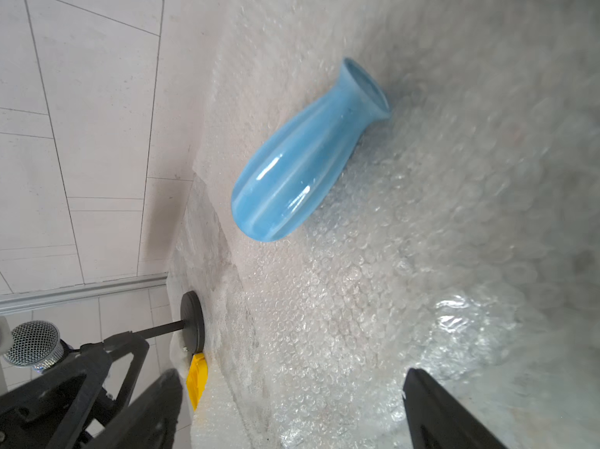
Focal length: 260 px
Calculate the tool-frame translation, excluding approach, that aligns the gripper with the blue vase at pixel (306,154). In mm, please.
Right by 6 mm and up by 57 mm
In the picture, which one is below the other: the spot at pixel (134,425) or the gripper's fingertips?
The spot at pixel (134,425)
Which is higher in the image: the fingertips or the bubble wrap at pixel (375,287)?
The bubble wrap at pixel (375,287)
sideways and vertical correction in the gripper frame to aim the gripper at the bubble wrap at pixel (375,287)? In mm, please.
Right by 54 mm and down by 24 mm
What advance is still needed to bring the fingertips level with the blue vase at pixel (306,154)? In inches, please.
Approximately 3 in
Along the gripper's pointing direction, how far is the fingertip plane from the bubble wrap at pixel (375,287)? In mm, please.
Approximately 79 mm
